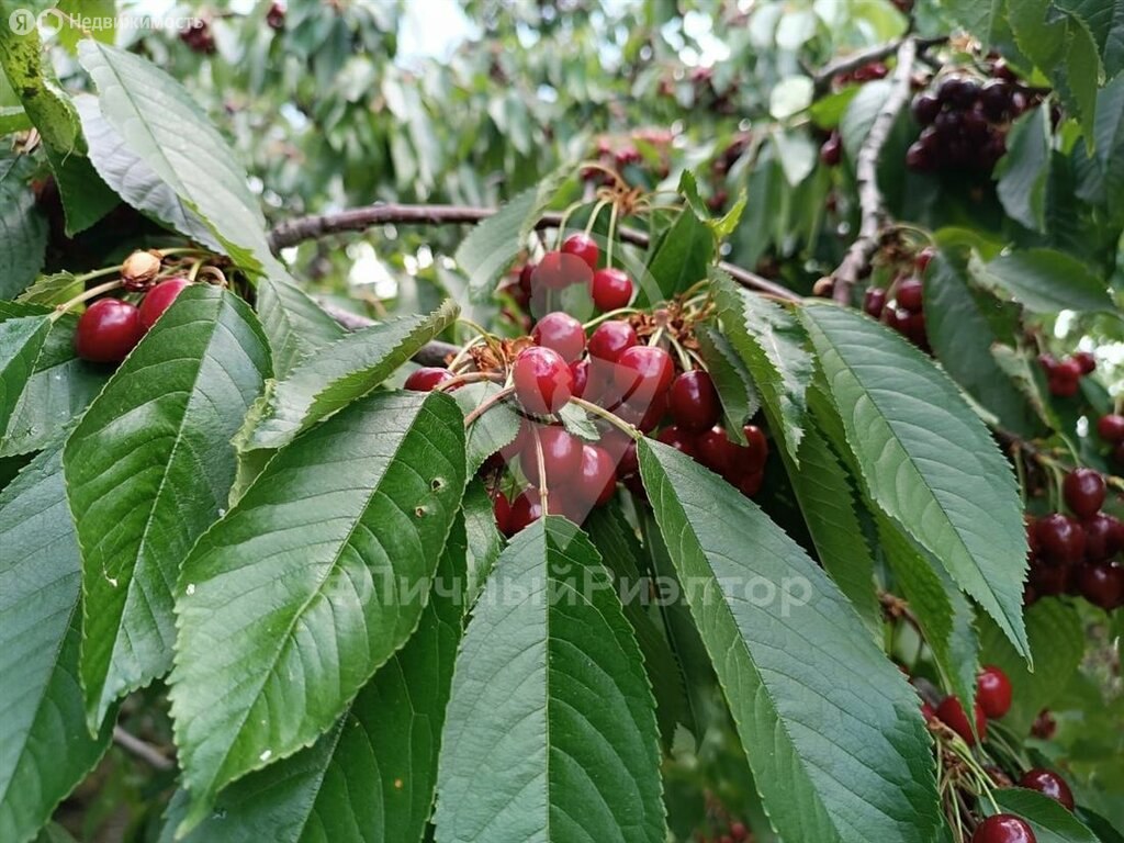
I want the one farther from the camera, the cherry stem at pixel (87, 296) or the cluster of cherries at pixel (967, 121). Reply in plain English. The cluster of cherries, by depth.
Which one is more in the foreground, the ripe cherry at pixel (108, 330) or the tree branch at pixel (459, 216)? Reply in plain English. Should be the ripe cherry.
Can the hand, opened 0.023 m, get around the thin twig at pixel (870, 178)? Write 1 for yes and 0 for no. 1
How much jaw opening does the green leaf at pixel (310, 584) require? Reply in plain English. About 0.058 m.
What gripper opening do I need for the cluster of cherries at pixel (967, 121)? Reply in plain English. It measures about 0.076 m.
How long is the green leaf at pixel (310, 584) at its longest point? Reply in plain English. Roughly 0.130 m at its longest.
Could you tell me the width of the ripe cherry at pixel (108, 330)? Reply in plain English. Probably around 0.023 m.
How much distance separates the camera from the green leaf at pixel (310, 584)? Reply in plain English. The green leaf at pixel (310, 584) sits about 0.320 m away.
